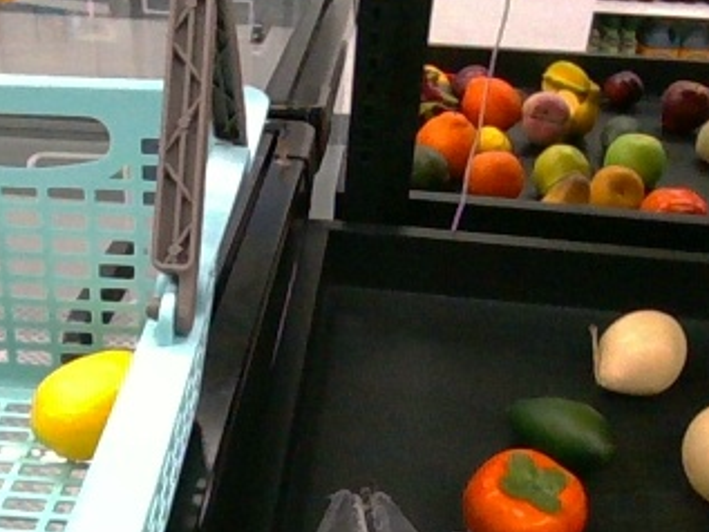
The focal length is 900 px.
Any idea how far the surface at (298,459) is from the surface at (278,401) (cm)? Approximately 6.6 centimeters.
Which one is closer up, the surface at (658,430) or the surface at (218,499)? The surface at (218,499).
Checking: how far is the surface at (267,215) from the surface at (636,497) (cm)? Approximately 38.9 centimeters.
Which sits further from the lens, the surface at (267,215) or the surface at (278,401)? The surface at (267,215).
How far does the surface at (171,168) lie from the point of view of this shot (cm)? Approximately 25.3 centimeters.
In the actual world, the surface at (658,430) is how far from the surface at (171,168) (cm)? Approximately 66.9 centimeters.
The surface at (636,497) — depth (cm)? Approximately 72.6 centimeters.
